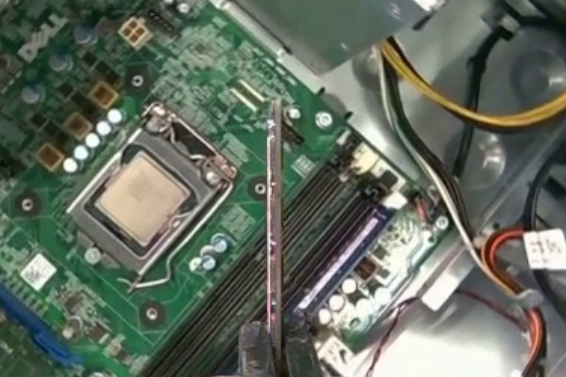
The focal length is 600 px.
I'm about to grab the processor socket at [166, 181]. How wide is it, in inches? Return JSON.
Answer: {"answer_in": 2.6}
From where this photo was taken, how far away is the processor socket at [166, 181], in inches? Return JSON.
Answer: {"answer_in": 10.6}
